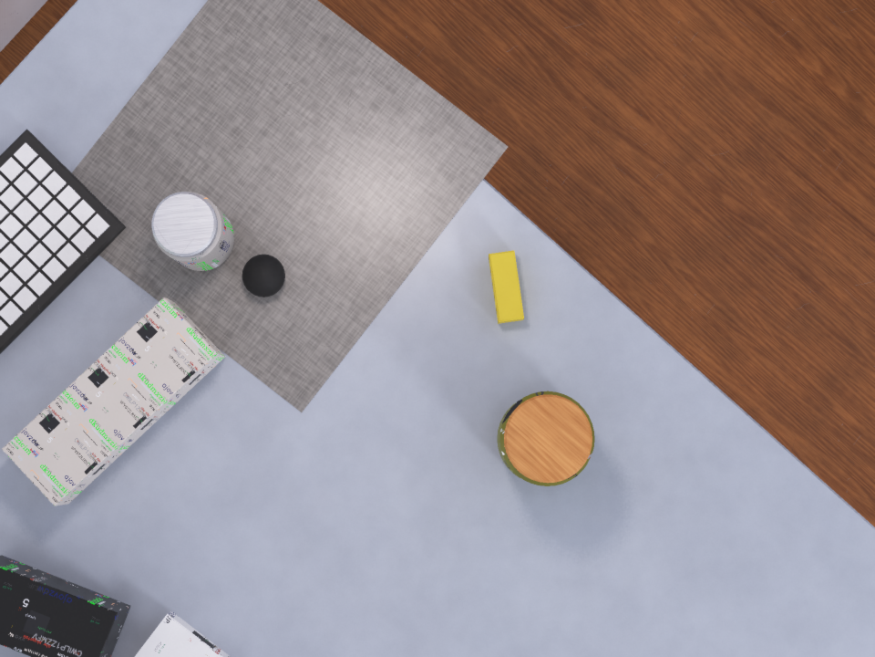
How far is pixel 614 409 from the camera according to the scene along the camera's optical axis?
1.84 m

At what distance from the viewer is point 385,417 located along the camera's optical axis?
72.45 inches

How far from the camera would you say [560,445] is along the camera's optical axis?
1.71 meters

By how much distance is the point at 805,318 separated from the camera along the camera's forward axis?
265.8 cm

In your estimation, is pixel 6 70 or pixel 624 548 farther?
pixel 6 70

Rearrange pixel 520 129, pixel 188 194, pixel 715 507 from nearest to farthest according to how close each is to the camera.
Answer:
pixel 188 194 < pixel 715 507 < pixel 520 129

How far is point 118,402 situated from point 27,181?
0.766 ft

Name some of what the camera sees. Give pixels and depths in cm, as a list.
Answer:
- block (506, 286): 181.9 cm
- box (113, 402): 177.3 cm

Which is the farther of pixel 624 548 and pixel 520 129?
pixel 520 129

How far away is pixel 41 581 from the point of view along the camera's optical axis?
5.790 ft

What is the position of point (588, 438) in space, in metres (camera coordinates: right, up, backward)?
(0.131, -0.095, -1.713)

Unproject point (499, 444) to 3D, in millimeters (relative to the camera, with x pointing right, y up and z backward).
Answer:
(55, -105, -1778)

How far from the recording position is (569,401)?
5.629ft

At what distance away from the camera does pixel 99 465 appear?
1.78m

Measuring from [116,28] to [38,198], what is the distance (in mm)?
178

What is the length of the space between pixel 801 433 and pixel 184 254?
3.893ft

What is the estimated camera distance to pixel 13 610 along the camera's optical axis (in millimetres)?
1756

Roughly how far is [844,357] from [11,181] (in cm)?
126.1
